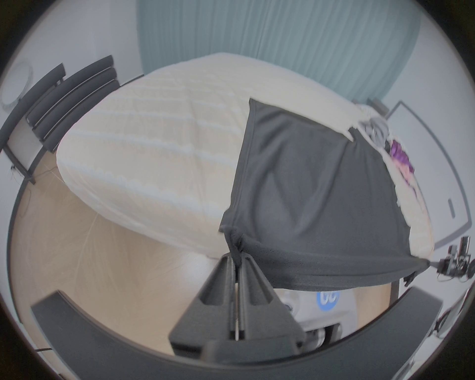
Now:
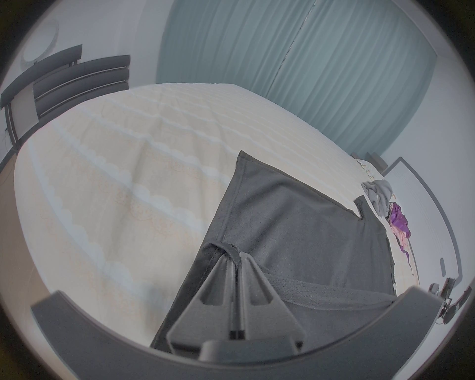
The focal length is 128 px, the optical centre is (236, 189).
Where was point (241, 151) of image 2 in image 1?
[250, 98]
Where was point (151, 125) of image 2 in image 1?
[183, 92]
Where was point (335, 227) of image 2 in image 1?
[326, 137]
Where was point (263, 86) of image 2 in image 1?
[251, 48]
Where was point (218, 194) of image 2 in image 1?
[244, 118]
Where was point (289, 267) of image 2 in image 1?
[295, 147]
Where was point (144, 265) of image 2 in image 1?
[217, 147]
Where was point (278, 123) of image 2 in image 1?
[273, 78]
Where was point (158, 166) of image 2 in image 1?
[204, 110]
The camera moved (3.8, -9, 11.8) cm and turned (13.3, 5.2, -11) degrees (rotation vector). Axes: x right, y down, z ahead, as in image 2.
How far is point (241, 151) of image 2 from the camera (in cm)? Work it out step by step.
Match in image 1: (250, 98)
Lens distortion: too large to triangulate
Estimated depth ≈ 22.8 cm
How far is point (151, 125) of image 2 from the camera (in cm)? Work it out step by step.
Match in image 1: (183, 92)
Lens distortion: too large to triangulate
Estimated depth ≈ 19.4 cm
